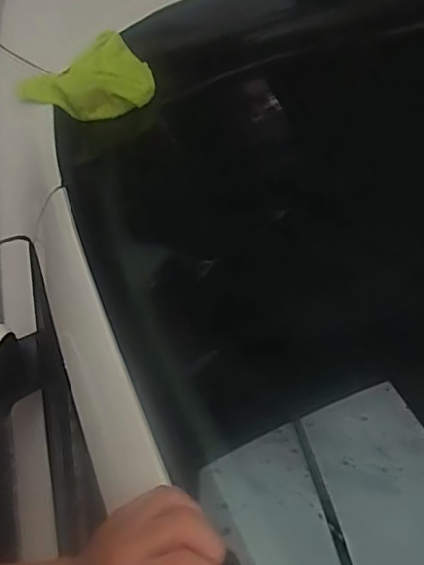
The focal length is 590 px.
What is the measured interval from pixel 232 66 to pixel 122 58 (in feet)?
0.744

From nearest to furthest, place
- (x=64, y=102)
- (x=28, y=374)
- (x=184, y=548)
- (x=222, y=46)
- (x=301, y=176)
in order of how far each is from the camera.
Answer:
(x=184, y=548), (x=28, y=374), (x=64, y=102), (x=222, y=46), (x=301, y=176)

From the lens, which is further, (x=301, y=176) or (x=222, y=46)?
(x=301, y=176)

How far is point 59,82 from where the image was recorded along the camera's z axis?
2.879ft

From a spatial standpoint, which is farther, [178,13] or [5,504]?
[178,13]

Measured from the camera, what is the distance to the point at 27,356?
76.2cm

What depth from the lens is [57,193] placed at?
30.42 inches

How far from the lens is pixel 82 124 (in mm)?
905

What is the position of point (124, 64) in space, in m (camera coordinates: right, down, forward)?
(-0.136, -0.341, 0.890)

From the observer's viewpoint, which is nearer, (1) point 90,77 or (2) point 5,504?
(2) point 5,504

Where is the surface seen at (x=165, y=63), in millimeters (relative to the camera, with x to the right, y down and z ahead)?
(-80, -378, 984)

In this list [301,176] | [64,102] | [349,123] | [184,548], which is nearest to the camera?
[184,548]

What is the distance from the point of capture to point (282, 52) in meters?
1.045

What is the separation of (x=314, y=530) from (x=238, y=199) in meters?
1.260

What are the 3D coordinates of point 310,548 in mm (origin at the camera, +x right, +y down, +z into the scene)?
(65, 175, 404)

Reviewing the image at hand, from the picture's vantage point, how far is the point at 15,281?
2.944 ft

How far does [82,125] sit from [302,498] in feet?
2.234

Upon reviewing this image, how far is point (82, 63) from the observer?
88.5 cm

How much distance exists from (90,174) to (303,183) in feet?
2.292

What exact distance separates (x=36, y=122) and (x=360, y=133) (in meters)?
0.810

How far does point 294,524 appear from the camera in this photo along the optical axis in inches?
16.23

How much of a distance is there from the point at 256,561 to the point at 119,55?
756 millimetres

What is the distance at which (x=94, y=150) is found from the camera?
941 millimetres
